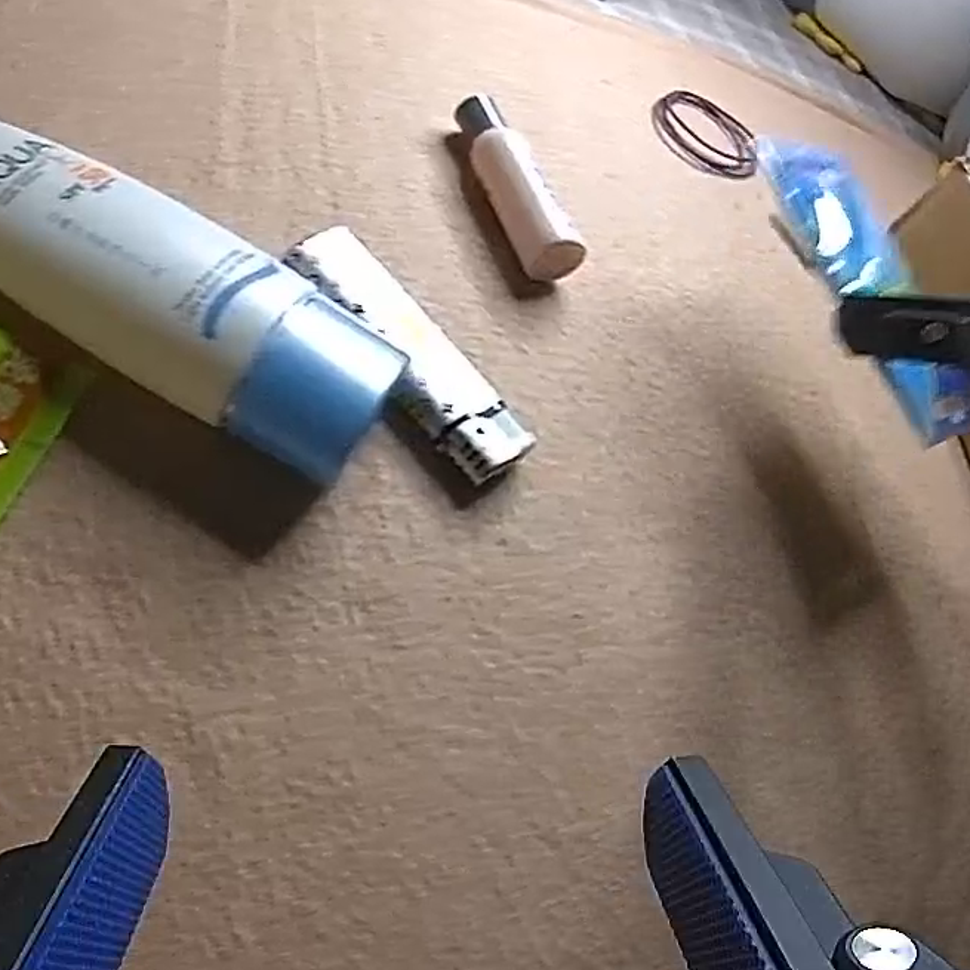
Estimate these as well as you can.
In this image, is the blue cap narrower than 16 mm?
No

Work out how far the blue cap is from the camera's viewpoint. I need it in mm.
Approx. 196 mm

